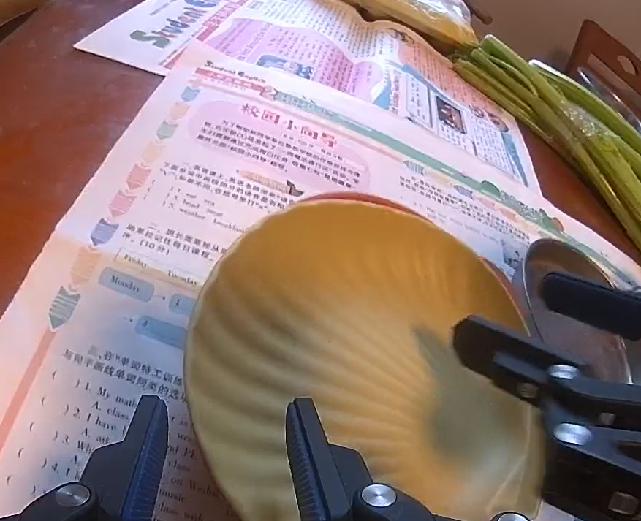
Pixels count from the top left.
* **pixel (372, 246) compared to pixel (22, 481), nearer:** pixel (22, 481)
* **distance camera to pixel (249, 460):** 12.2cm
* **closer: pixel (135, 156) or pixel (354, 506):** pixel (354, 506)
